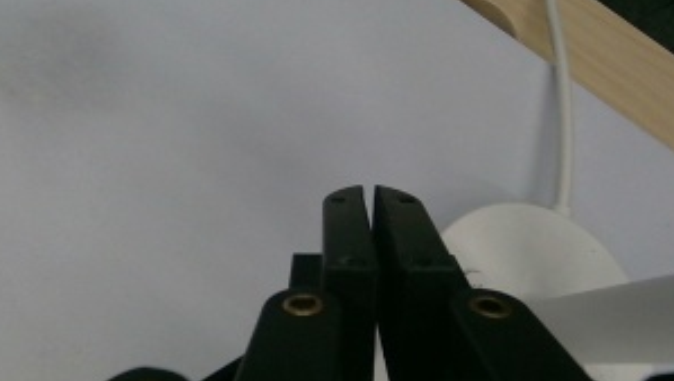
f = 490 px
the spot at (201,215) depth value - 20 cm
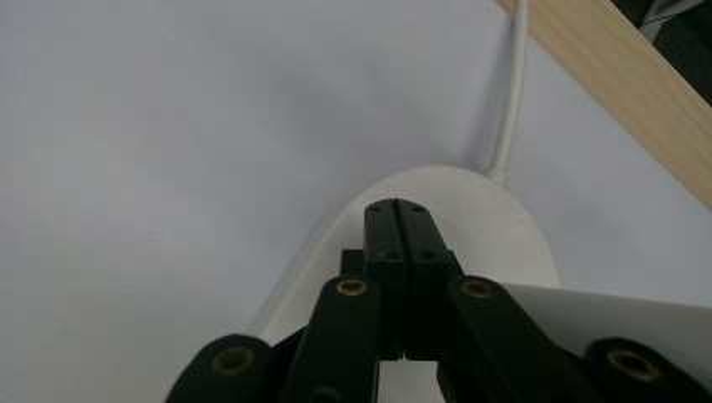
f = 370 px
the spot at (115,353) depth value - 12 cm
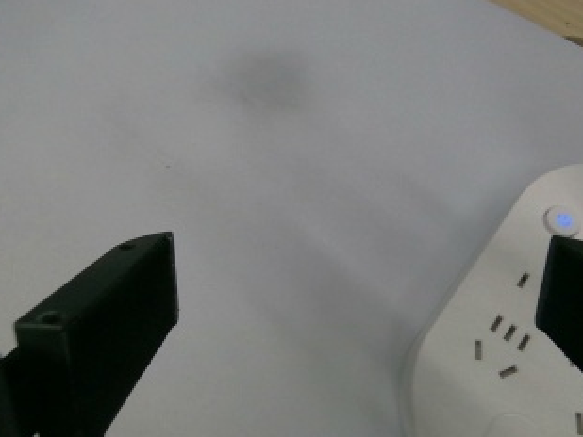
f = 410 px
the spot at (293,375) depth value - 20 cm
